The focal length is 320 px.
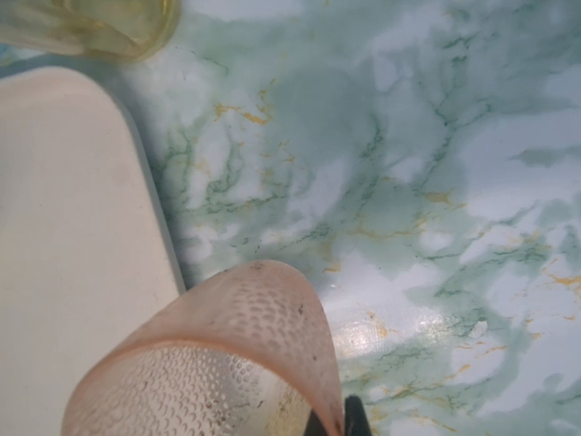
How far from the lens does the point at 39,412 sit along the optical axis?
0.22m

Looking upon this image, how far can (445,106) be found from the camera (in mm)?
143

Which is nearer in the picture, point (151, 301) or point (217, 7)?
point (217, 7)

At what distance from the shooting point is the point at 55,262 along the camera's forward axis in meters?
0.20

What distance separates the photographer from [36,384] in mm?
215

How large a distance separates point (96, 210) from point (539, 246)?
0.23m

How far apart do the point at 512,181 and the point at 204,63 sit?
6.12 inches

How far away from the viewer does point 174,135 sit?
172 millimetres

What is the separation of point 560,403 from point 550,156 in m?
0.13

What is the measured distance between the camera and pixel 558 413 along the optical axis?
15.6cm

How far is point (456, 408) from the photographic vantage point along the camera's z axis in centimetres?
16.7

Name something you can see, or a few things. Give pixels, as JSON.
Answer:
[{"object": "pink glass", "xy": [203, 402]}]

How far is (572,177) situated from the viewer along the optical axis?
136 mm

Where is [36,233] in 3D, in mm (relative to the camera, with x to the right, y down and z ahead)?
(-135, 8, 194)

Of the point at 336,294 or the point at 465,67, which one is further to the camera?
the point at 336,294

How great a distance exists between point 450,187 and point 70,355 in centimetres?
23.2

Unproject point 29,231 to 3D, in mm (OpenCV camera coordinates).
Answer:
(-139, 8, 195)
